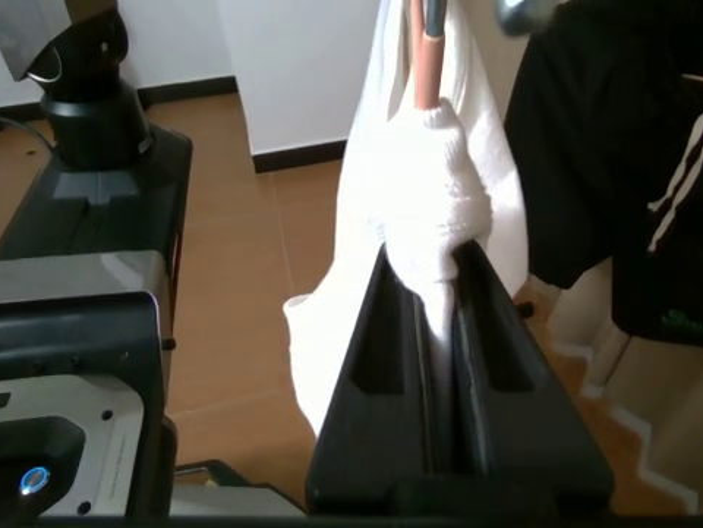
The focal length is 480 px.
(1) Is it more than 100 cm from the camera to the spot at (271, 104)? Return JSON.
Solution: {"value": true}
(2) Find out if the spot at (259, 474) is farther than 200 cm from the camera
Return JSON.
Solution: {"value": false}
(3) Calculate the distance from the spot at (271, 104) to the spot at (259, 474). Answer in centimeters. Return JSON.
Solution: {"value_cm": 133.5}
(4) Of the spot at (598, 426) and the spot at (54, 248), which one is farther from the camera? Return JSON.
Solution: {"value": "spot at (598, 426)"}
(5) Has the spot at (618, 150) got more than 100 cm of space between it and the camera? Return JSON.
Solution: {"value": false}
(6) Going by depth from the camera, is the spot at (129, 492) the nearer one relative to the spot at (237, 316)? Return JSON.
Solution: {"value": true}
